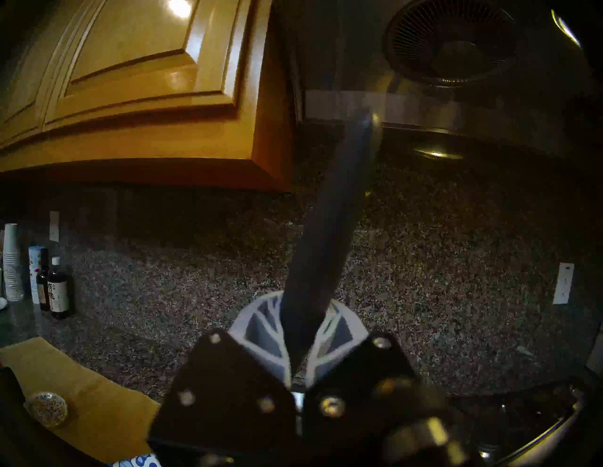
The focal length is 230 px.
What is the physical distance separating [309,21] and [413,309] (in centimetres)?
58.3

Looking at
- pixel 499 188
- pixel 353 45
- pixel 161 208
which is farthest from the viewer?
pixel 161 208

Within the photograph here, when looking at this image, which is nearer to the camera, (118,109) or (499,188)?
(118,109)

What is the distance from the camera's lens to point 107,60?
0.269 m

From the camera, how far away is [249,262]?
559 millimetres

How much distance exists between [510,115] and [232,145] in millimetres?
563

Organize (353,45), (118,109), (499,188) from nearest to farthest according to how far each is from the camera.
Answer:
1. (118,109)
2. (353,45)
3. (499,188)

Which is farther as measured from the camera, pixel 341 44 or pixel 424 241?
pixel 424 241

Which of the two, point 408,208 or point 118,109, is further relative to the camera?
point 408,208

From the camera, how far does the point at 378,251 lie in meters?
0.515

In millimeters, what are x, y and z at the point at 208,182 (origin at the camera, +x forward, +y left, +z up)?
(488, 193, 106)

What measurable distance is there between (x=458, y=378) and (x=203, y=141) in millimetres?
740

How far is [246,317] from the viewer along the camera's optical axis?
92 millimetres

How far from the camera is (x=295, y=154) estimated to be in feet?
1.753

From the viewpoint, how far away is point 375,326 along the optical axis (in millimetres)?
520

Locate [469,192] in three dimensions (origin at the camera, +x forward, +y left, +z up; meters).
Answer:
(0.481, -0.391, 0.088)

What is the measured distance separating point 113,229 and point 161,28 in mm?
582

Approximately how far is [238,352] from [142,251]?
2.214 ft

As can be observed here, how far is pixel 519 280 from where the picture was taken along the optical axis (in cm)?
46.5

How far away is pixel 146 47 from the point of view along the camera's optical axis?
0.842 ft

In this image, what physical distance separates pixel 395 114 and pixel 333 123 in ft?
0.422

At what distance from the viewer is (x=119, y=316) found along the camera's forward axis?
2.056 ft

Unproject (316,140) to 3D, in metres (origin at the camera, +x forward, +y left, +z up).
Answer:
(0.526, -0.045, 0.212)
